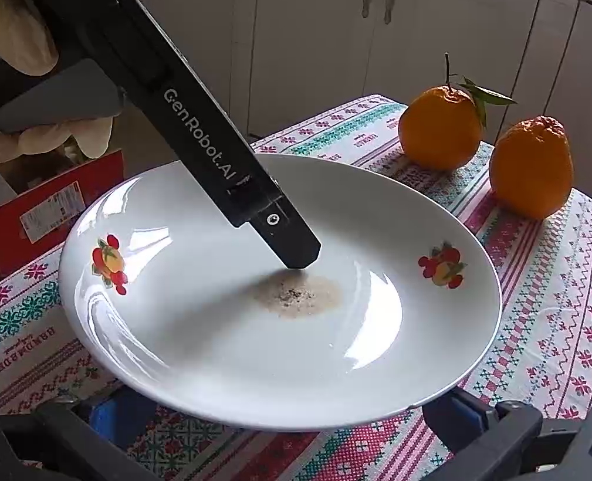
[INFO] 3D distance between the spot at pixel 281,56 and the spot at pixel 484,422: 1.250 meters
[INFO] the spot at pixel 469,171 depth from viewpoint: 0.416 meters
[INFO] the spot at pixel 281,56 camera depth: 1.195 meters
